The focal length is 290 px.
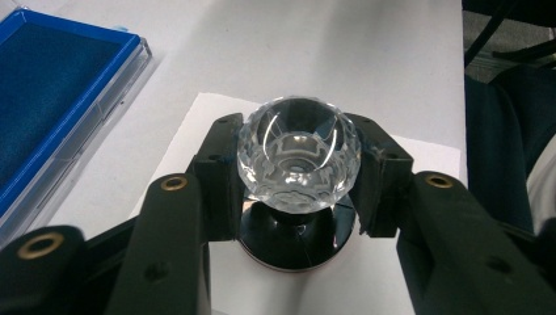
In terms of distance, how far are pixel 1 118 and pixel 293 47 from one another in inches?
6.40

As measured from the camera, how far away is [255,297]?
0.116 m

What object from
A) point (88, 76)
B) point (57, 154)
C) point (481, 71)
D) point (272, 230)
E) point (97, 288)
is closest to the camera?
point (97, 288)

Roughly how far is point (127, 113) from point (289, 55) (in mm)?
103

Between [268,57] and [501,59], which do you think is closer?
[268,57]

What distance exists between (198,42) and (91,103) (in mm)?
78

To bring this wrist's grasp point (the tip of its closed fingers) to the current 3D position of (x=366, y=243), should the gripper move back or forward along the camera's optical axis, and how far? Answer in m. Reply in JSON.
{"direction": "forward", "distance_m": 0.020}

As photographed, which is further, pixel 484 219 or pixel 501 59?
pixel 501 59

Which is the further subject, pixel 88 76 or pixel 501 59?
pixel 501 59

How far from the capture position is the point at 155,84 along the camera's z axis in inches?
6.72

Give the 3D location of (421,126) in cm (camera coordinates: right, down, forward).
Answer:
(8.0, -1.7, 15.8)

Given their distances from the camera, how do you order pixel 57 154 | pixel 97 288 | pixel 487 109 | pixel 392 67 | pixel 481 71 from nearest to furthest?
pixel 97 288
pixel 57 154
pixel 392 67
pixel 487 109
pixel 481 71

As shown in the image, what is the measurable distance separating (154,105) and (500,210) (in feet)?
0.842

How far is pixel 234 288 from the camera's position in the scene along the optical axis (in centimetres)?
11.8

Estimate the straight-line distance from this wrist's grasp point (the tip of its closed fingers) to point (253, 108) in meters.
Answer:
0.063

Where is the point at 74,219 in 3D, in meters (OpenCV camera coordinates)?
(-0.094, 0.029, 0.130)

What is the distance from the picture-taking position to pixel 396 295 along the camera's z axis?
0.117 meters

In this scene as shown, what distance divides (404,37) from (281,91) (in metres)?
0.098

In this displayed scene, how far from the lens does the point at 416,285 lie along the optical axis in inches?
2.76

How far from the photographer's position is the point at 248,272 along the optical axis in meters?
0.121

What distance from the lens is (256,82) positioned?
0.567 ft

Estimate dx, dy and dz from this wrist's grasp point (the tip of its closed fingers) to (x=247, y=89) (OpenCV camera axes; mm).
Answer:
(-23, -36, 62)

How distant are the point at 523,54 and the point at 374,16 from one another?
123.6 cm

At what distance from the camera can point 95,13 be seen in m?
0.202

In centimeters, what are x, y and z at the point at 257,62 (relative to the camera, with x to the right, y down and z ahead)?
(-1.3, -6.1, 18.0)

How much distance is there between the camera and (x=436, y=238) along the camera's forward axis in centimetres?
6.0

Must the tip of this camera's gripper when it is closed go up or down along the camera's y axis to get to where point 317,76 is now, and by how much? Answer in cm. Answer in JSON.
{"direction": "up", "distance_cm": 4.5}
